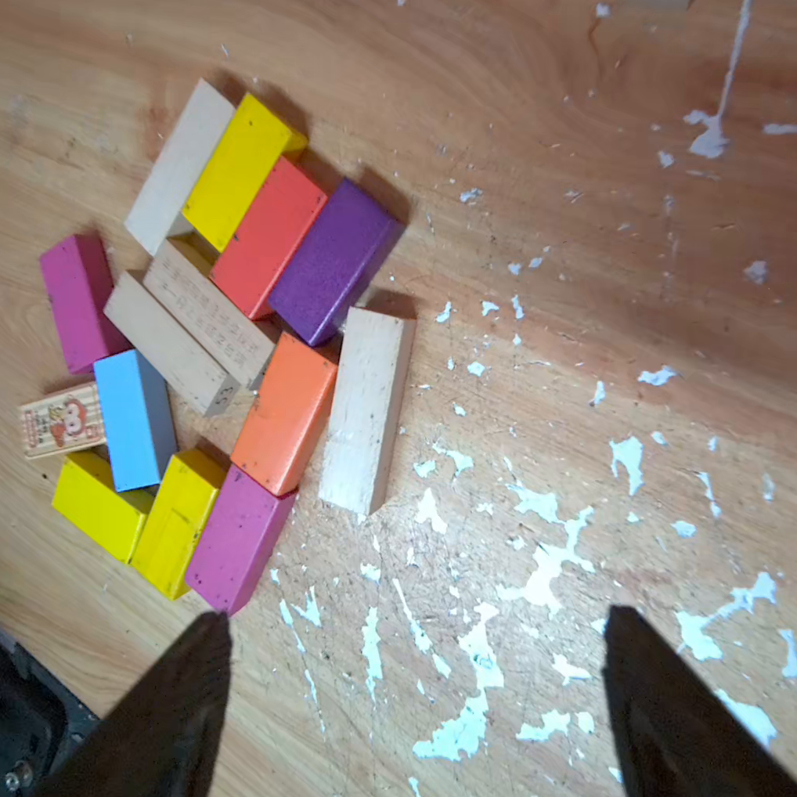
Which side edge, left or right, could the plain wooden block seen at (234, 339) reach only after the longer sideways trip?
right
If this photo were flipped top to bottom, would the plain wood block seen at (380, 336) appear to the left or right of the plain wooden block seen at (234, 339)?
right
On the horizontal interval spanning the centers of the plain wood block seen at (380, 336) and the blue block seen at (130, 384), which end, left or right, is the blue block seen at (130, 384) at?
left
